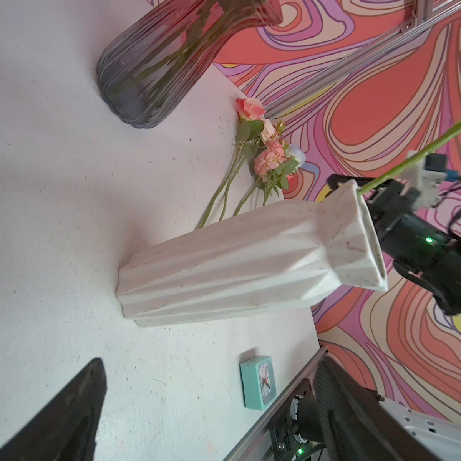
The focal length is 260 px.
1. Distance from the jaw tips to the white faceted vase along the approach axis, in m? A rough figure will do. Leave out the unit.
0.09
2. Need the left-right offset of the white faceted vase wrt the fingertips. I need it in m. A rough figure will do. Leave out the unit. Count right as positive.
+0.04
